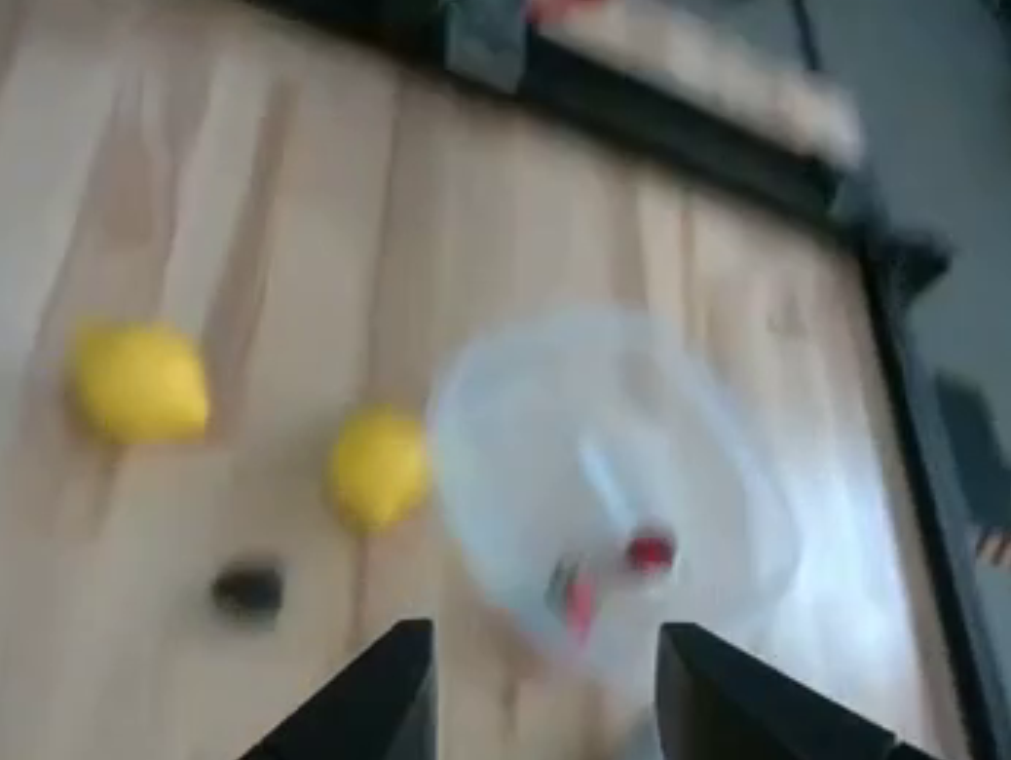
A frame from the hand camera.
the lemon at (138,369) grip opening:
4.8 cm
